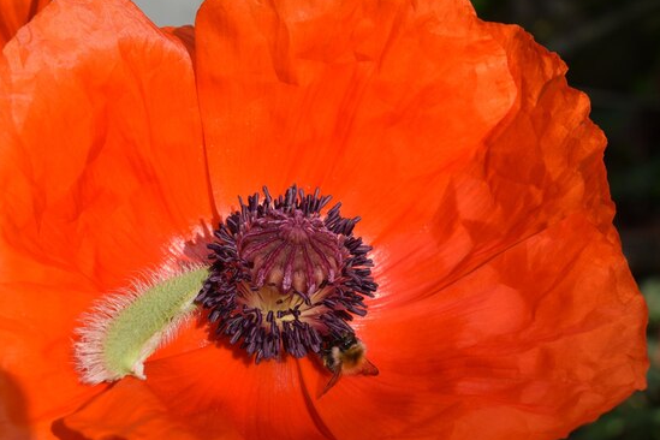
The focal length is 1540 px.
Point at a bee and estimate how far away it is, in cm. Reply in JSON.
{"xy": [346, 360], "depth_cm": 32.7}
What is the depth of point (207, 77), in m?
0.342
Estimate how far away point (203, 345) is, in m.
0.338
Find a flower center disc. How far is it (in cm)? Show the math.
Location: (286, 275)
Edge pixels: (229, 338), (342, 218)
Size in the image = sqrt((342 - 229)^2 + (338 - 218)^2) = 165 px
Actual size: about 3.7 cm
Distance from the camera = focal length * actual size / size in the image = 1540 * 3.7 / 165 = 34.5 cm
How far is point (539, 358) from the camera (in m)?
0.319
